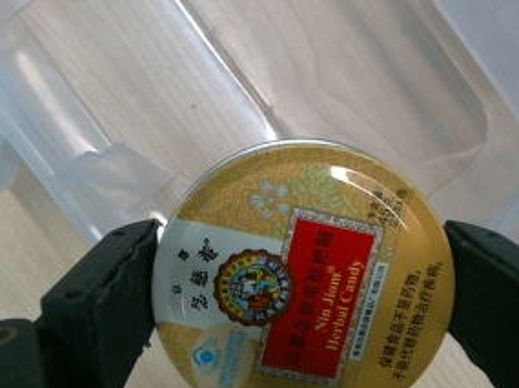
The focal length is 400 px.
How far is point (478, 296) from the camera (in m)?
0.081
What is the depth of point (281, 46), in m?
0.213
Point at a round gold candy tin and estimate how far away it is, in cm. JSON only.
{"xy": [299, 283], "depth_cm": 8.5}
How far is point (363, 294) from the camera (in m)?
0.085
